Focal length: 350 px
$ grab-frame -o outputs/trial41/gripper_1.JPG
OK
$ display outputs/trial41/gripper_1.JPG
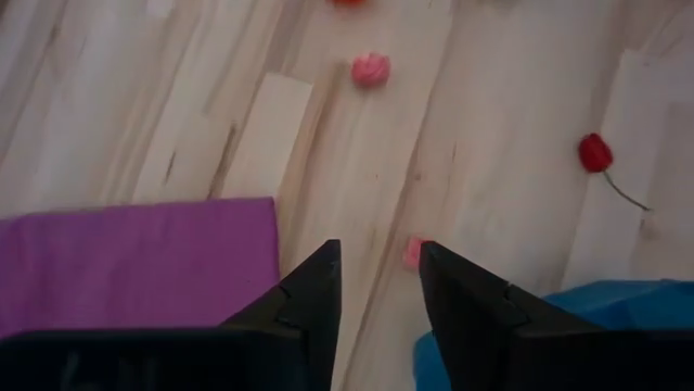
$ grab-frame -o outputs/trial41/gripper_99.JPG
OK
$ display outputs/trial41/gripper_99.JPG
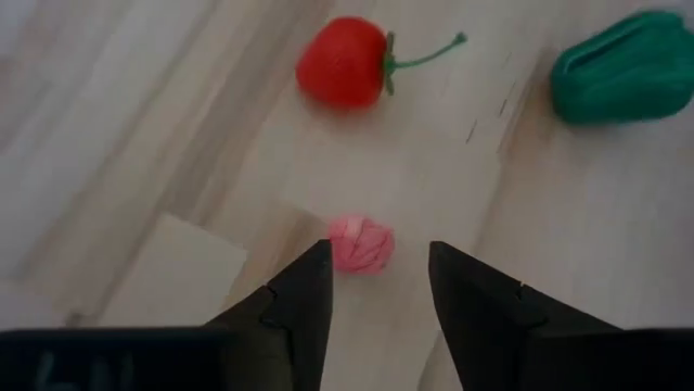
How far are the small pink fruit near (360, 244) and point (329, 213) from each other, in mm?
Roughly 26 mm.
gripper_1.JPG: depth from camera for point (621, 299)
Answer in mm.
216 mm from the camera.
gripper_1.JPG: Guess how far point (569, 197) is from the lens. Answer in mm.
274 mm from the camera.
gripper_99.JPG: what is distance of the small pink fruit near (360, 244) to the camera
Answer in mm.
143 mm from the camera.
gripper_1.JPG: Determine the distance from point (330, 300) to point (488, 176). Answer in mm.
Approximately 232 mm.
